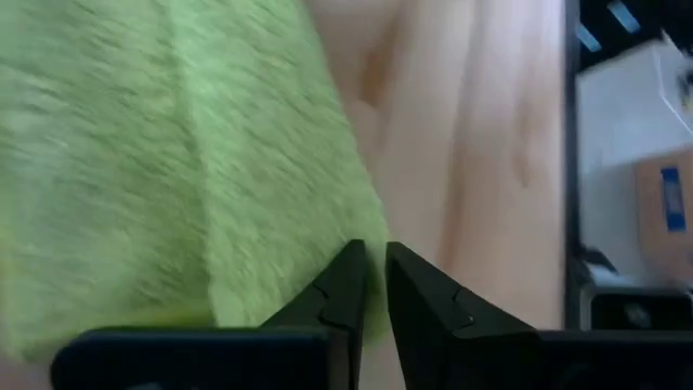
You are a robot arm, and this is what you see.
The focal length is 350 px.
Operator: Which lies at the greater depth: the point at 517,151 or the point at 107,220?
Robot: the point at 517,151
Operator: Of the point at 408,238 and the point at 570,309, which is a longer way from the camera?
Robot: the point at 570,309
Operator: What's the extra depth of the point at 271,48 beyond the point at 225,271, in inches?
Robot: 1.0 inches
